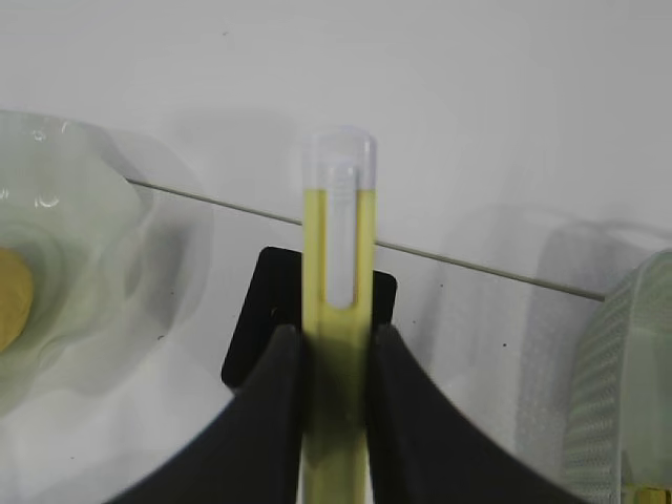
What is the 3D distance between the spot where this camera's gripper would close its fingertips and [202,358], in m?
0.252

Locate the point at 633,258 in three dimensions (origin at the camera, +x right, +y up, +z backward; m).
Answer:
(0.224, -0.021, -0.394)

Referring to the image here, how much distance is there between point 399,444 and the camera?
7.3 centimetres

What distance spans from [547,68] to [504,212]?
16.1 centimetres

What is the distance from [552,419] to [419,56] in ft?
1.054

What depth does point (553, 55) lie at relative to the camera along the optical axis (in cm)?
48.1

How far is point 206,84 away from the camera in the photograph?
45.0cm

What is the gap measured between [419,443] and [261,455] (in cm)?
2.2

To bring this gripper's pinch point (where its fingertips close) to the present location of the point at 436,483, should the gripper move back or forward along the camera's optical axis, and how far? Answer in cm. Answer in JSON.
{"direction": "back", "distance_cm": 5.9}

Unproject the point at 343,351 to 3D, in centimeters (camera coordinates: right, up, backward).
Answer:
(0.1, -2.5, -10.6)

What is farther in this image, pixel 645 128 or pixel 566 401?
pixel 645 128

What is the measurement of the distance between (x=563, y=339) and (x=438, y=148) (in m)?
0.177

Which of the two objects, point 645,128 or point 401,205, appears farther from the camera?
point 645,128

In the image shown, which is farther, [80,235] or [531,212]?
[531,212]

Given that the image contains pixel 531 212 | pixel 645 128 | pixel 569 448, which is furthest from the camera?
pixel 645 128

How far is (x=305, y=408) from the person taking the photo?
104 millimetres

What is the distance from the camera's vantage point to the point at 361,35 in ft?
1.584

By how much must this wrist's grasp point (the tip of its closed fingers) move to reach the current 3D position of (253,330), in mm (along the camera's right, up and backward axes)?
(-41, -24, -139)

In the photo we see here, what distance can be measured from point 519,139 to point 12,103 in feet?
1.398

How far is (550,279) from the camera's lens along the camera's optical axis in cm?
38.4

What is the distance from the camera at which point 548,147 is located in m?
0.435

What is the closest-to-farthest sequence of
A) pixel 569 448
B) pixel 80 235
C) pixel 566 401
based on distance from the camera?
1. pixel 569 448
2. pixel 566 401
3. pixel 80 235

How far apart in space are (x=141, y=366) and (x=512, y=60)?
1.327ft

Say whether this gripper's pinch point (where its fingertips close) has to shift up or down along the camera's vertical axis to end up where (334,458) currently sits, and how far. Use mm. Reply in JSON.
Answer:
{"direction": "down", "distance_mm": 21}

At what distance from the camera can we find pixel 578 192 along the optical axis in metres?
0.417

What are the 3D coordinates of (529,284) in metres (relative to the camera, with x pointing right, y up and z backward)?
(0.142, -0.039, -0.383)

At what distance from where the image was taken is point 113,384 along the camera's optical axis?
13.33 inches
